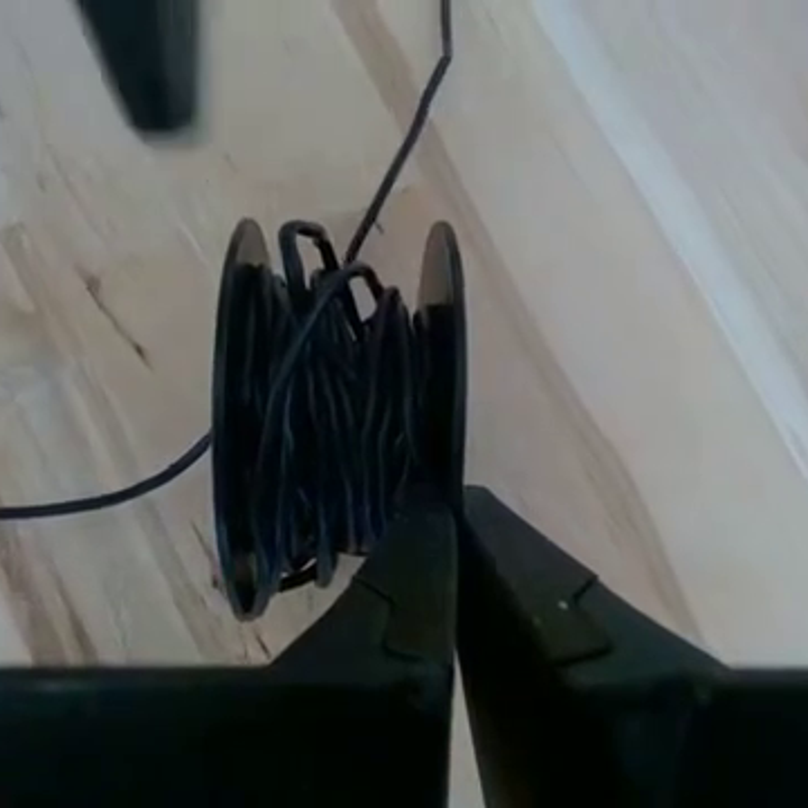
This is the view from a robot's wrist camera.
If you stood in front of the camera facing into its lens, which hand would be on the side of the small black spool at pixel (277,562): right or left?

Right.

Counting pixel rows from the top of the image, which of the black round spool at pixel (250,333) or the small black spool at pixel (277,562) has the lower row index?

The black round spool.

